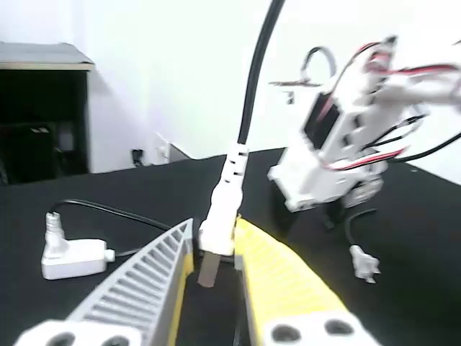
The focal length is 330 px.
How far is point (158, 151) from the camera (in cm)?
146.3
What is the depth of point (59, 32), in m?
1.36
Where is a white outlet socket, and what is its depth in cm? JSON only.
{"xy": [73, 256], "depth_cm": 29.1}
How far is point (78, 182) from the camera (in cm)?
44.2
